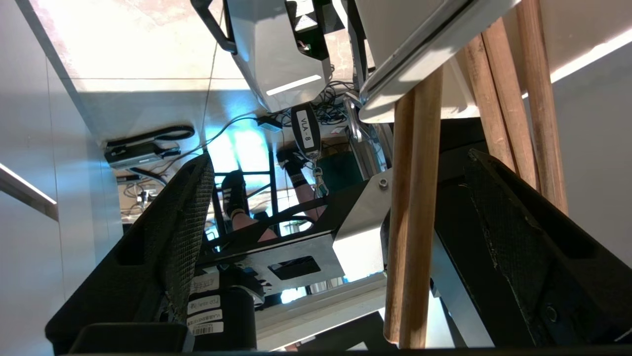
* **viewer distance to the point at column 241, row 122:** 137.4 cm
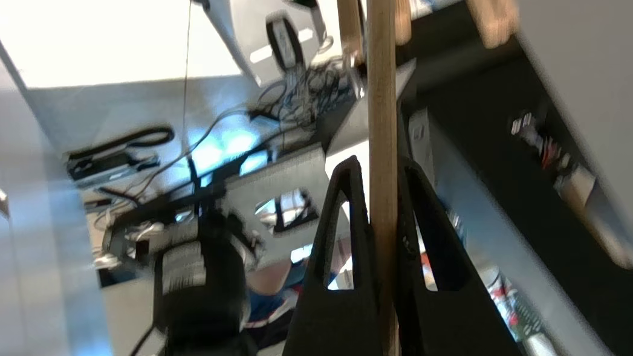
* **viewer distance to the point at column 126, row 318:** 225.1 cm
